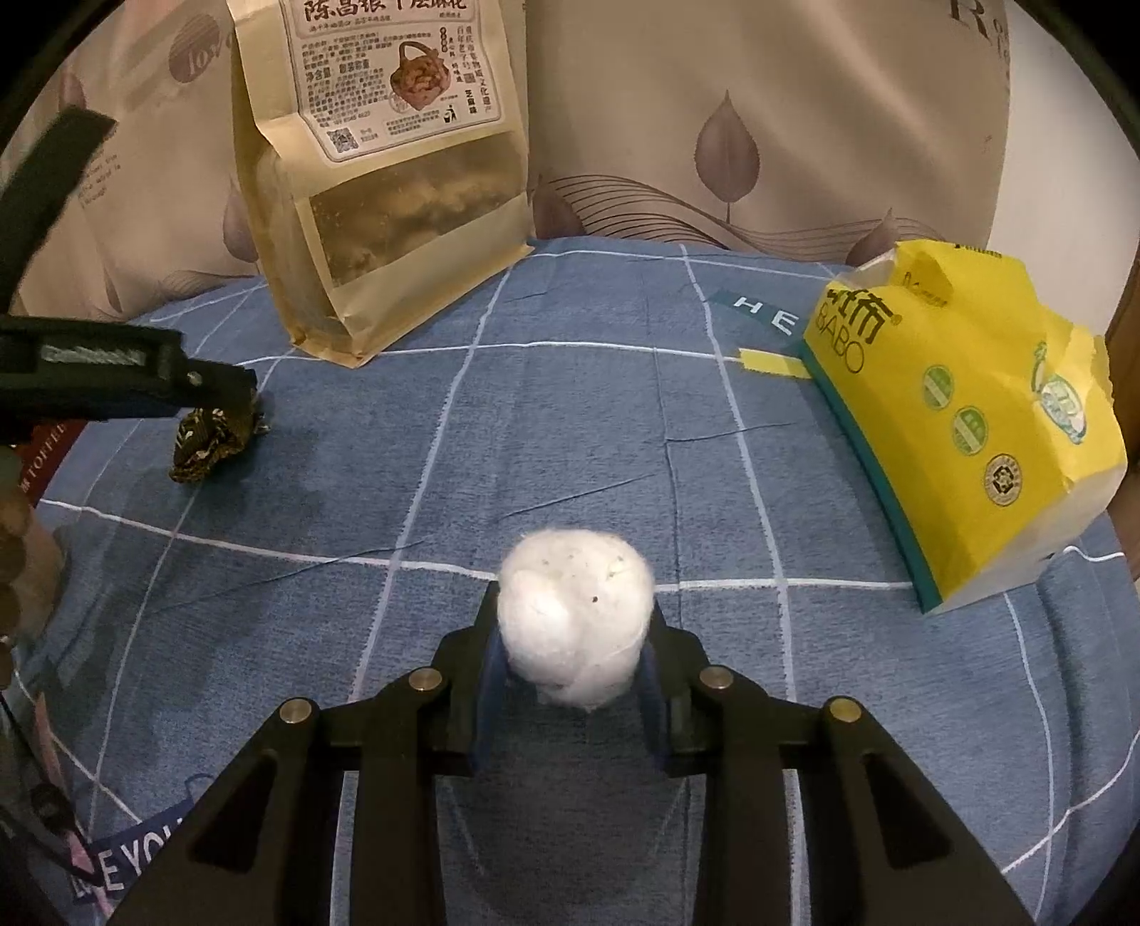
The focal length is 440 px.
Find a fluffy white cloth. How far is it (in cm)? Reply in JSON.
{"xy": [576, 592], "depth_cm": 9.2}
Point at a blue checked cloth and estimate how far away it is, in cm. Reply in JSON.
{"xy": [583, 390], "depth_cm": 18.5}
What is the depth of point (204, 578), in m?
0.13
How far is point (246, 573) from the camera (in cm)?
12.9
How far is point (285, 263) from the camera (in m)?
0.17
